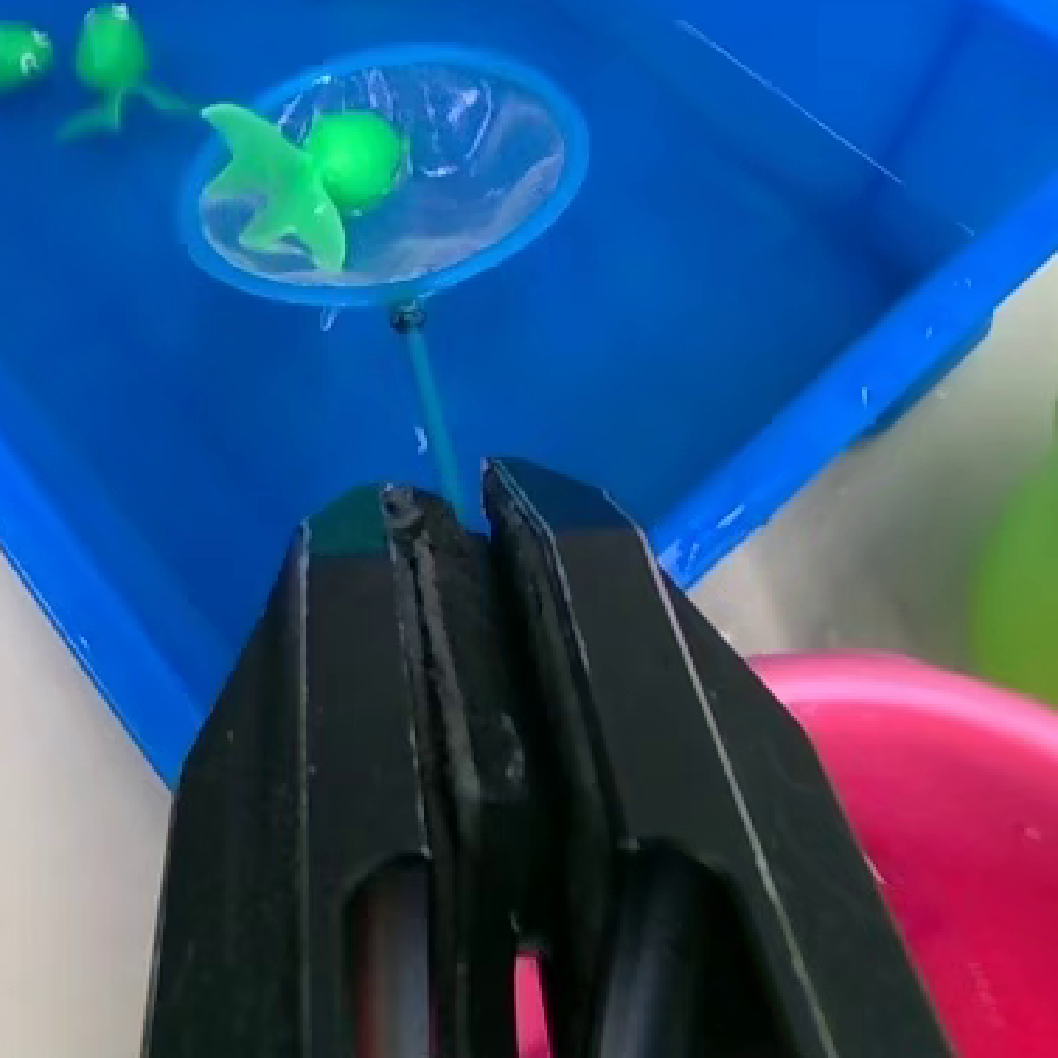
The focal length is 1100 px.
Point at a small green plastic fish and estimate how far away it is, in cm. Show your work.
Position in the image: (108, 54)
Edge pixels: (93, 13), (123, 121)
Span in pixels = √((123 - 93)² + (121 - 13)²) = 112 px
Actual span ≈ 2.5 cm
Distance = focal length × actual span / span in pixels = 1100 × 2.5 / 112 = 24.6 cm
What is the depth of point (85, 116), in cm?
26.1
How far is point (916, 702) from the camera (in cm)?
12.6
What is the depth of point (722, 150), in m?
0.237
